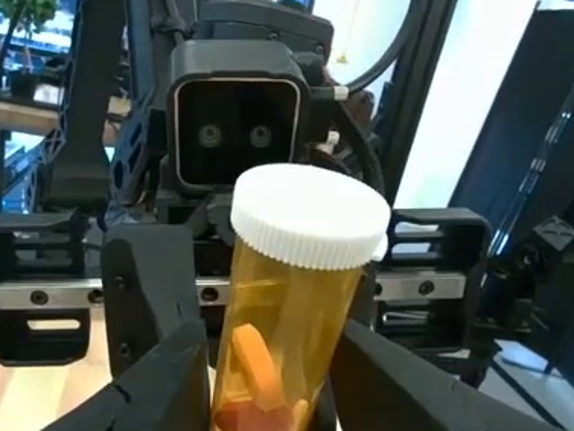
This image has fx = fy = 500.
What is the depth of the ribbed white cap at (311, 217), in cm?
8.1
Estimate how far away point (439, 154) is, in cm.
348.3
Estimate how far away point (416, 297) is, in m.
0.183
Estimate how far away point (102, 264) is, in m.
0.157
